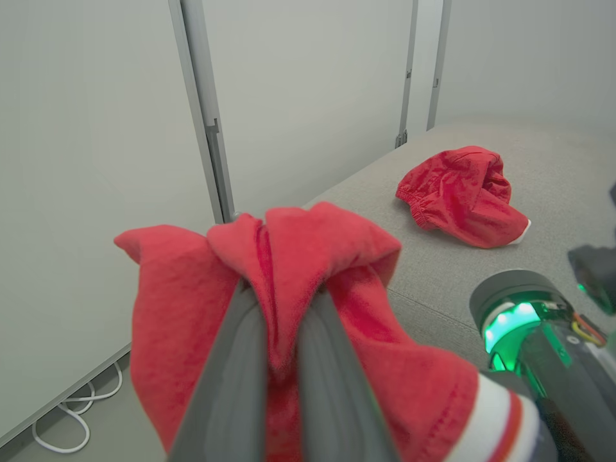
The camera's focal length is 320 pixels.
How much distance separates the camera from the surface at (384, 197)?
~617mm

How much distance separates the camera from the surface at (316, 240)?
~88mm

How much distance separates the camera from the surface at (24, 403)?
~540mm

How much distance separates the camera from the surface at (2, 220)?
~443mm

